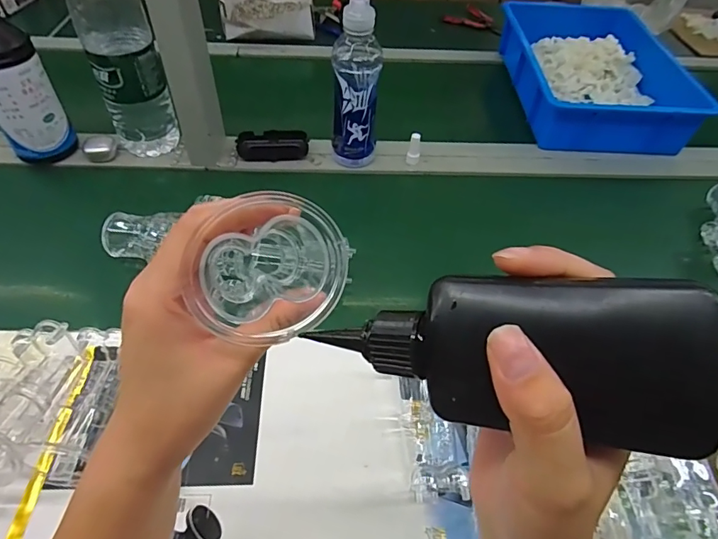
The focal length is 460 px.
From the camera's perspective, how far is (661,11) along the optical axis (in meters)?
1.066

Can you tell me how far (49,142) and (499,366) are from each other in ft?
2.476

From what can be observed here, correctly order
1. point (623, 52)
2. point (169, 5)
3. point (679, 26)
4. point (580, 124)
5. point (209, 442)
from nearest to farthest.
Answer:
point (209, 442) < point (169, 5) < point (580, 124) < point (623, 52) < point (679, 26)

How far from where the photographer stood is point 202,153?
68.6cm

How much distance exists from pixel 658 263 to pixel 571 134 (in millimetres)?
245

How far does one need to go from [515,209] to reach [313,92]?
1.840 feet

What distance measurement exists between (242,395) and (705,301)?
0.416 meters

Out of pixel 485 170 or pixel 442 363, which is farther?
pixel 485 170

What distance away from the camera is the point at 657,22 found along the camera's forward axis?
3.526 ft

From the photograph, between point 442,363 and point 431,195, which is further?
point 431,195

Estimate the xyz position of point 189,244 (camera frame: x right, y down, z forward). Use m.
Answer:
(-0.071, -0.010, 0.195)

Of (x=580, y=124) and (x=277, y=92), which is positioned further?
(x=277, y=92)

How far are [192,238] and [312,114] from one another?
38.13 inches

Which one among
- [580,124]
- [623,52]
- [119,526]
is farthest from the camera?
[623,52]

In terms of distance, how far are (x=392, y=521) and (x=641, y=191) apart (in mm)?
633

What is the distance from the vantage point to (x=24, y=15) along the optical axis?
41.45 inches

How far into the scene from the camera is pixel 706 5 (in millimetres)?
1261

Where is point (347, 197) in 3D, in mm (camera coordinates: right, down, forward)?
(-19, -118, 759)

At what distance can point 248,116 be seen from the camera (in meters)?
1.066

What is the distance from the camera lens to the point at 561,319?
0.492 ft

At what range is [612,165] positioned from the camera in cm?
77.5

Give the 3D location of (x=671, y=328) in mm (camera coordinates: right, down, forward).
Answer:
(93, 18, 139)

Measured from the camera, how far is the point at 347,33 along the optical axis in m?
0.604
